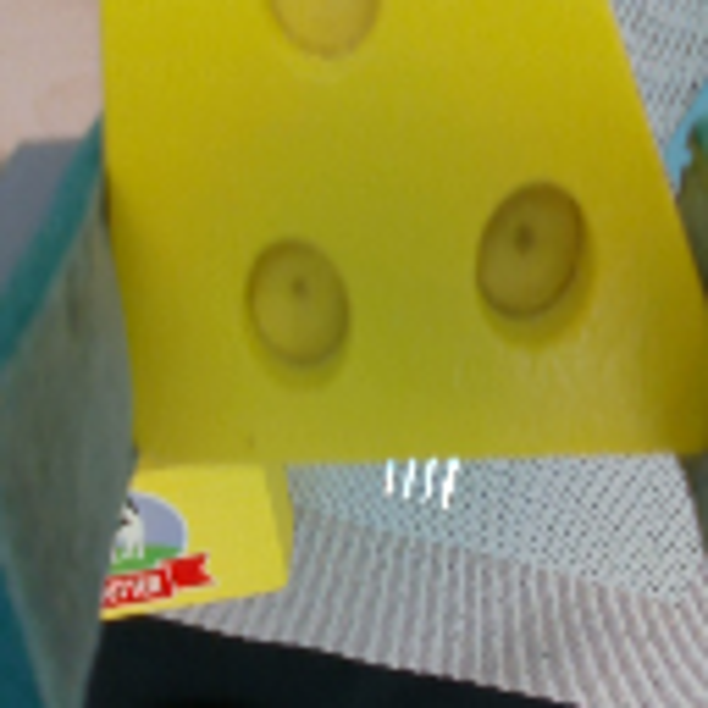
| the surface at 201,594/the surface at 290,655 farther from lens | surface at 290,655 |
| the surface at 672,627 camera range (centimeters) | 22.7 |
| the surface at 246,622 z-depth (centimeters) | 22.2 |
